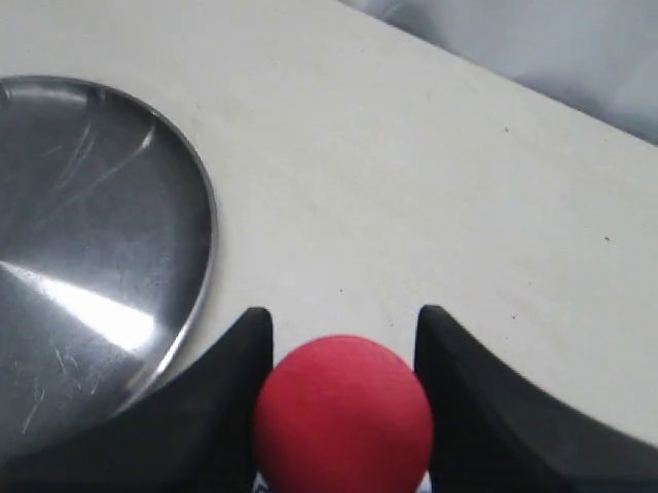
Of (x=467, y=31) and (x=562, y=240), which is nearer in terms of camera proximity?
(x=562, y=240)

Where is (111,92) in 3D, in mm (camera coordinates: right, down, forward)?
(-144, -89, 341)

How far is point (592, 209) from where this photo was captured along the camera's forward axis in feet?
1.079

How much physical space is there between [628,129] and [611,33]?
76 millimetres

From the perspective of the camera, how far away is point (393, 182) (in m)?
0.334

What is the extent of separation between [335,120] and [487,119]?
0.108 metres

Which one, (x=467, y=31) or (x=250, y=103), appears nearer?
(x=250, y=103)

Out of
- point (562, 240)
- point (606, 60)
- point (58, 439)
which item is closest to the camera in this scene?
point (58, 439)

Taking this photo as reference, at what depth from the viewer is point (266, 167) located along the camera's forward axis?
337 mm

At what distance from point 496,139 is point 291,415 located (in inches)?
11.88

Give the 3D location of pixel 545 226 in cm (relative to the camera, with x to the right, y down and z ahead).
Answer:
(13.7, 0.0, 32.2)

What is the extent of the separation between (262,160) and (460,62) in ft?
0.561

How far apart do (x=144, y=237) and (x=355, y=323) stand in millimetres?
136

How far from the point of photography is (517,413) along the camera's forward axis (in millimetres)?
72

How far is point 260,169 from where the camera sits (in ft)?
1.104

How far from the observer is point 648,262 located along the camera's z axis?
313 millimetres

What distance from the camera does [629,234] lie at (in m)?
0.321

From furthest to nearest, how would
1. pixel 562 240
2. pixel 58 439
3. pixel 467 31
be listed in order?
1. pixel 467 31
2. pixel 562 240
3. pixel 58 439

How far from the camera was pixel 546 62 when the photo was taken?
36.9cm

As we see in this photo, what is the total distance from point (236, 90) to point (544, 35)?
8.61 inches

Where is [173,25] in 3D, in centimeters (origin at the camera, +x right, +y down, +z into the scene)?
(-12.1, -15.7, 39.8)

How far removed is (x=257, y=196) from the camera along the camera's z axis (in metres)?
0.327
